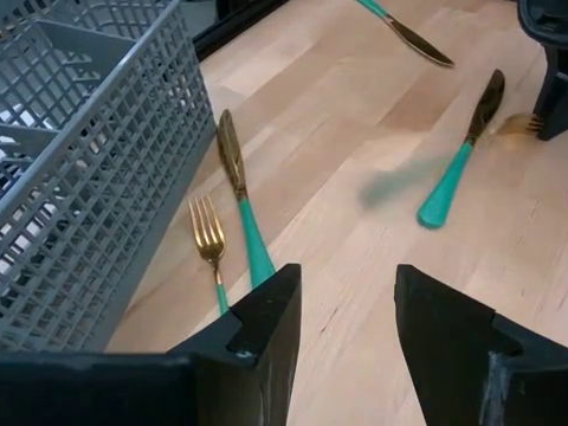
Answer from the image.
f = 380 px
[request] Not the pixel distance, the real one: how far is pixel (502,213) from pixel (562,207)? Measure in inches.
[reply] It's about 1.9 inches.
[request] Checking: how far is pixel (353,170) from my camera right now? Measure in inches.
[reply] The depth is 13.5 inches.
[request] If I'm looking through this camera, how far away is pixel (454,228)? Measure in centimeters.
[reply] Close to 29.5 centimeters.
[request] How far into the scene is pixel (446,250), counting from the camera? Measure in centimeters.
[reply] 28.4 centimeters.
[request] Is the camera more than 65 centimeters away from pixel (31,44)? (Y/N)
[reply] N
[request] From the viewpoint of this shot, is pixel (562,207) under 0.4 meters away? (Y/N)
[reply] Y
